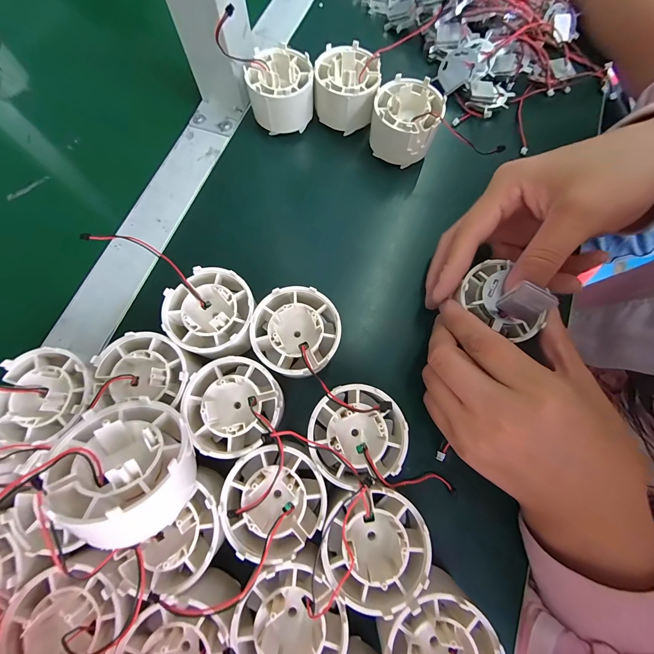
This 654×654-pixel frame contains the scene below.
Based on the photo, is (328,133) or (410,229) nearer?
(328,133)

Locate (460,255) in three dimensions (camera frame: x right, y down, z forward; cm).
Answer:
(8.0, -4.3, 17.8)

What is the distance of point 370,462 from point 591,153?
19.7 centimetres

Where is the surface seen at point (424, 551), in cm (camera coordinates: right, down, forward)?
(4.7, 10.8, 14.3)

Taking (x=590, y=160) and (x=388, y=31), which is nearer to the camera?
(x=590, y=160)

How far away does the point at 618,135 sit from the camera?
15.3 centimetres

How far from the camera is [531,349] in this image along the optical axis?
173mm

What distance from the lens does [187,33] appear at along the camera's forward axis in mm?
212

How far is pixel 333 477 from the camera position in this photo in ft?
0.491

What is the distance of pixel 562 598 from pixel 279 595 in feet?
0.497

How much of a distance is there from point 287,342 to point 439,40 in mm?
315

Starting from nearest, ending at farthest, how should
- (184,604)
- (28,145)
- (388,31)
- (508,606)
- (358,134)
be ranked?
1. (184,604)
2. (508,606)
3. (358,134)
4. (388,31)
5. (28,145)

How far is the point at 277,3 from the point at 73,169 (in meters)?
0.492

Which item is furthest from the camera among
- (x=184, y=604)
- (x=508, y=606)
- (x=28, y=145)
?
(x=28, y=145)

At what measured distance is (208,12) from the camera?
0.197 metres

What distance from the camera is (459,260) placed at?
0.587ft

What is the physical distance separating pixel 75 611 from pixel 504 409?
0.211 m

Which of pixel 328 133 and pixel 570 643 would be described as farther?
pixel 328 133

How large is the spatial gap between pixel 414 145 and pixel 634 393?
0.233 meters

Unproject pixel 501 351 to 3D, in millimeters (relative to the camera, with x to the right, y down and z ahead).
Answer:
(88, 12, 151)

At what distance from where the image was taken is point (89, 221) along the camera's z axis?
1.923ft

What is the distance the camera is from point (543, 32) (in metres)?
0.267

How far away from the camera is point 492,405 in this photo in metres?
0.143
